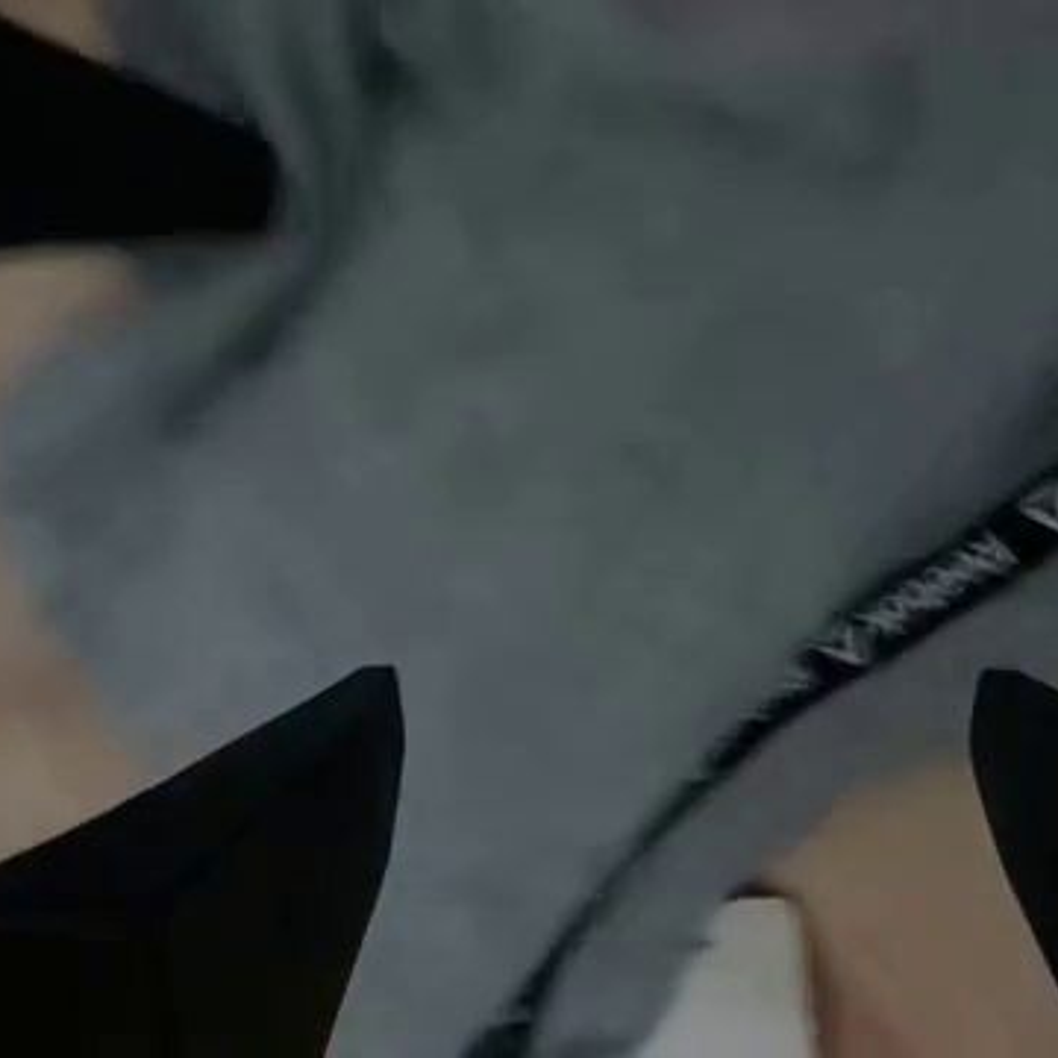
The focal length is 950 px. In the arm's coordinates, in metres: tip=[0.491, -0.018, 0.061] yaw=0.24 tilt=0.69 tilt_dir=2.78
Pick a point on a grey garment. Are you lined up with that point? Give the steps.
Grey garment: pixel (650, 339)
Going straight down, the gripper lands at: (853, 650)
Gap right in the image ≈ -0.038 m
Gap up in the image ≈ 0.055 m
Image right, in the arm's axes = (cos(yaw), sin(yaw)) = (cos(0.24), sin(0.24)) = (0.971, 0.238)
Image up, in the arm's axes = (-sin(yaw), cos(yaw)) = (-0.238, 0.971)
Move = gap right × image right + gap up × image up = -0.038 × (0.971, 0.238) + 0.055 × (-0.238, 0.971) = (-0.050, 0.044) m
New position = tip + move = (0.491, -0.018) + (-0.050, 0.044) = (0.441, 0.026) m
Length of the move = √((-0.050)² + 0.044²) = 0.067 m
Lined up (within 0.02 m)? 0.067 ≥ 0.02, so no
